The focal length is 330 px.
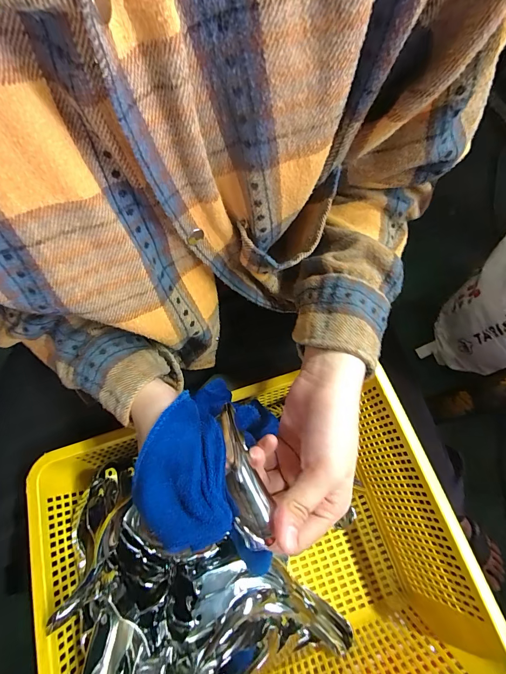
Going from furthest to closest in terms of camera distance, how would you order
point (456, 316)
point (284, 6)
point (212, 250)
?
point (456, 316) → point (212, 250) → point (284, 6)

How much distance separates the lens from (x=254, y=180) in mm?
215

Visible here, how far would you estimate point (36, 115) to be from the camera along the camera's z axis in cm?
16.1

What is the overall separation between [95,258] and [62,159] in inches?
2.41

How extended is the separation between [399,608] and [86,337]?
0.46 m

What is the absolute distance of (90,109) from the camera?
0.520 feet

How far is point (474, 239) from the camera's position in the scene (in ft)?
4.16

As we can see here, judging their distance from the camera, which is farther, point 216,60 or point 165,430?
point 165,430

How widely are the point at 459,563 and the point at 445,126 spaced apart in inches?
14.54

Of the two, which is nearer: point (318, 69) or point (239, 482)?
point (318, 69)

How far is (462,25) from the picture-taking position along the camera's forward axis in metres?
0.17

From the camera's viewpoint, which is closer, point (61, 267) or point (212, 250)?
point (61, 267)

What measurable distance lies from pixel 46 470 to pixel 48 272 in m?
0.23

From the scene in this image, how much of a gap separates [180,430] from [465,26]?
28.2 centimetres

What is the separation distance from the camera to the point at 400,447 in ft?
1.17

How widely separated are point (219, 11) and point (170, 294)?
0.17 m

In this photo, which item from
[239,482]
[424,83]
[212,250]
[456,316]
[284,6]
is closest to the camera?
[284,6]

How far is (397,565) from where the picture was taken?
0.40m

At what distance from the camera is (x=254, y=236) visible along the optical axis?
0.26 m

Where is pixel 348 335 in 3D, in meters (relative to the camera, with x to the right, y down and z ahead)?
(0.075, -0.001, 0.261)

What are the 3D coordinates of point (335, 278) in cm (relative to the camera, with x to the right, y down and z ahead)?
(7.2, -5.1, 28.7)

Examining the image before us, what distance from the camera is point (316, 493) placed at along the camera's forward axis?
21.8 cm

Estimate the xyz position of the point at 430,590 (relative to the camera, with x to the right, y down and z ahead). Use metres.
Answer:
(0.193, 0.275, 0.359)
